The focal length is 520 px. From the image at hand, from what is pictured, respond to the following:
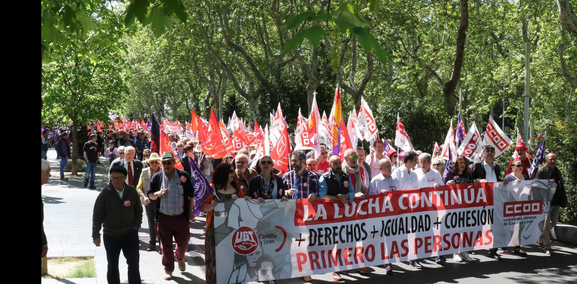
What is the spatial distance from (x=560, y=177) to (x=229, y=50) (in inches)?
1058

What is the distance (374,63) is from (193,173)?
85.6 feet

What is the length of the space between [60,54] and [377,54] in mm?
8844

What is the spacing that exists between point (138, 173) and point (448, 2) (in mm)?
13634

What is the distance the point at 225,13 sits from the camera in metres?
28.1

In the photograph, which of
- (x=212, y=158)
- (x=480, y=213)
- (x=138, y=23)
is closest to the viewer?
(x=480, y=213)

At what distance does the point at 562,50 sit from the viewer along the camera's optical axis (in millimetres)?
21547

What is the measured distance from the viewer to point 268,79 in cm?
3080

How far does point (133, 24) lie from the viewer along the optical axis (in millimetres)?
7141

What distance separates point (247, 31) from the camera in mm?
33812

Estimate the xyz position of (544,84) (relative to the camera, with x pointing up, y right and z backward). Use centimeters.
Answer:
(309, 1376, -2794)

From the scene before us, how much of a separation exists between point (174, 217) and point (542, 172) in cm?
586

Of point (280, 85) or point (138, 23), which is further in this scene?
point (280, 85)

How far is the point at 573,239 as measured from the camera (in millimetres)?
8859

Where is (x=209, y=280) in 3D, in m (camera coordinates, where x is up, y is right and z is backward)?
(-1.69, -0.96, -6.32)

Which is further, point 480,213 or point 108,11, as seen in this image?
point 108,11

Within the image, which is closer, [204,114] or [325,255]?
[325,255]

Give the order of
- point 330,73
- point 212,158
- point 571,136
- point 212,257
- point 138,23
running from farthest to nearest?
point 330,73 > point 138,23 > point 212,158 > point 571,136 > point 212,257

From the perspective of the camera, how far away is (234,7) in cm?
2708

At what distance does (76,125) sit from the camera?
1927cm

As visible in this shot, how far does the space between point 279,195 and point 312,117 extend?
159 inches

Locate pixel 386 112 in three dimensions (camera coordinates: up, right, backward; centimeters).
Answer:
(113, 372, -1964)

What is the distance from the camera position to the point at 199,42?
29109mm
